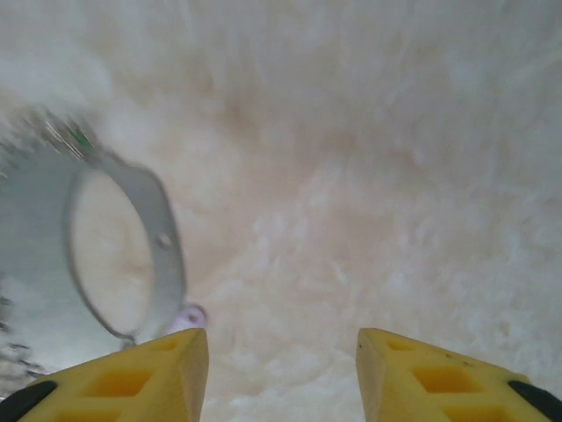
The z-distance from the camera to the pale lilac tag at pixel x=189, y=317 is 24 centimeters.
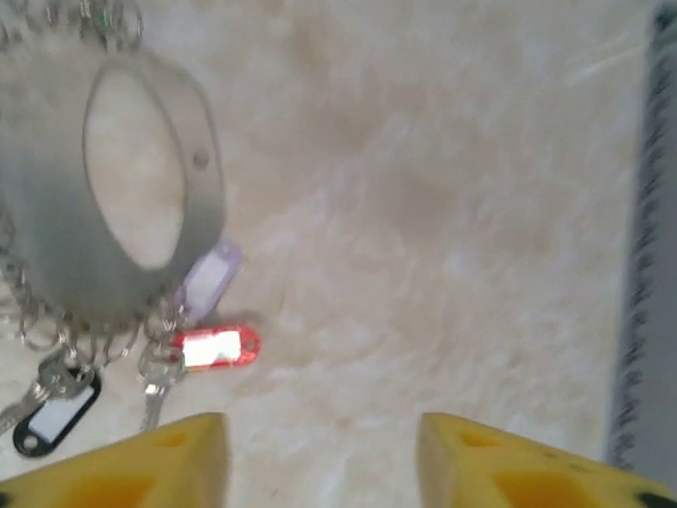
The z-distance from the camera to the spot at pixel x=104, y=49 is 28 centimeters.
